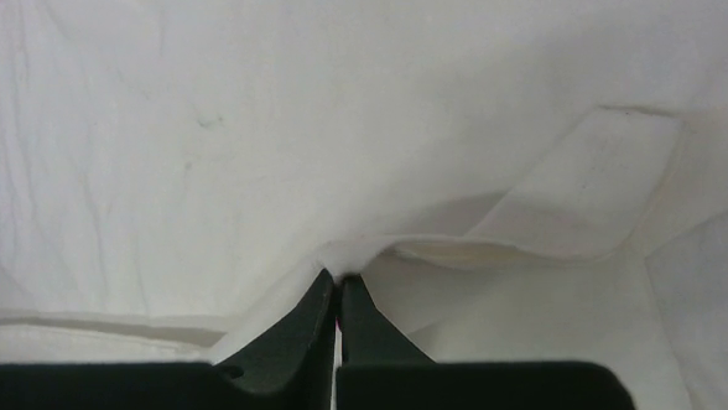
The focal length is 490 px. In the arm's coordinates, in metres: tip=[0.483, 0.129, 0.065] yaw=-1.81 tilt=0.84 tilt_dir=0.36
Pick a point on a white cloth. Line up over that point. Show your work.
White cloth: at (216, 108)
Where the gripper would land: (403, 246)
Error right in the picture ~ -0.096 m
Error up in the picture ~ 0.052 m
Picture right, in the arm's axes = (cos(yaw), sin(yaw)) = (cos(-1.81), sin(-1.81)) = (-0.237, -0.972)
Picture up, in the arm's axes = (-sin(yaw), cos(yaw)) = (0.972, -0.237)
Move = error right * picture right + error up * picture up = -0.096 * (-0.237, -0.972) + 0.052 * (0.972, -0.237) = (0.073, 0.081) m
New position = tip + move = (0.483, 0.129) + (0.073, 0.081) = (0.556, 0.210) m
Length of the move = sqrt(0.073**2 + 0.081**2) = 0.109 m
Lined up already (within 0.02 m)? 0.109 >= 0.02, so no
